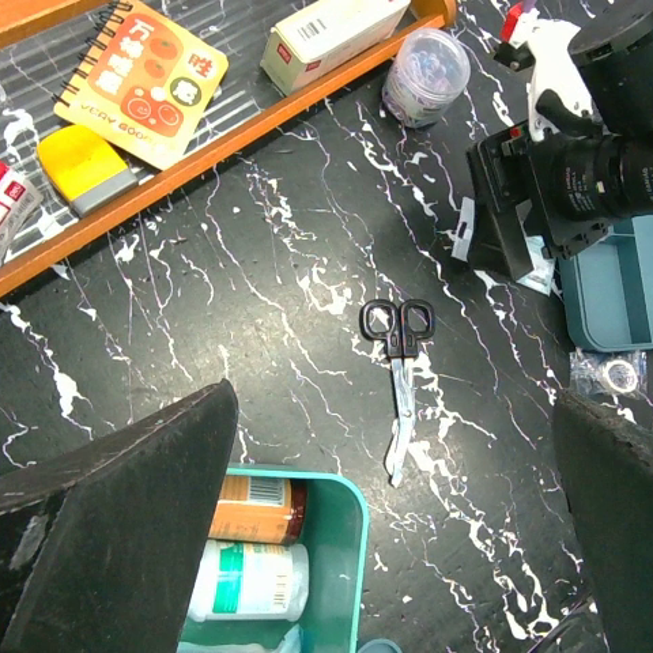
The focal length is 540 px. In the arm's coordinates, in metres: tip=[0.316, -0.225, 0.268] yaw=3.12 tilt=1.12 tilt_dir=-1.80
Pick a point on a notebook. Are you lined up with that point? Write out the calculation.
Notebook: pixel (142, 65)
Going straight down, the gripper lands at: (263, 423)
Error right in the image ≈ -0.101 m
Error up in the image ≈ 0.245 m
Image right, in the arm's axes = (cos(yaw), sin(yaw)) = (cos(3.12), sin(3.12)) = (-1.000, 0.022)
Image up, in the arm's axes = (-sin(yaw), cos(yaw)) = (-0.022, -1.000)
Move = error right * image right + error up * image up = -0.101 * (-1.000, 0.022) + 0.245 * (-0.022, -1.000) = (0.096, -0.247) m
New position = tip + move = (0.316, -0.225) + (0.096, -0.247) = (0.412, -0.472) m
Length of the move = sqrt(0.096^2 + (-0.247)^2) = 0.265 m
Lined up (within 0.02 m)? 0.265 >= 0.02, so no
